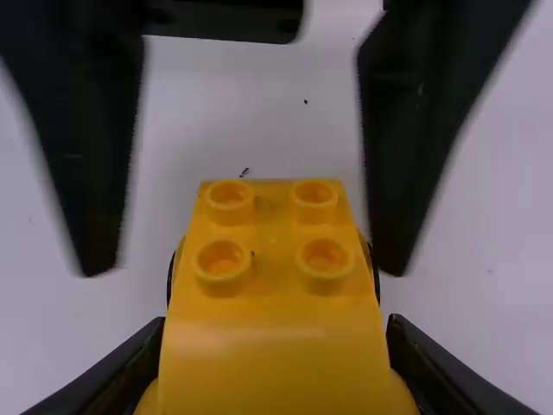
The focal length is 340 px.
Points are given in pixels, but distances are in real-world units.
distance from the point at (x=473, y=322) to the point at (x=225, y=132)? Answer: My estimate is 14.1 centimeters.
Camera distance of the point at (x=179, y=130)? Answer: Around 18.5 centimeters.
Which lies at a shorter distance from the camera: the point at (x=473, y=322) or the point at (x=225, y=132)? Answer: The point at (x=473, y=322) is closest.
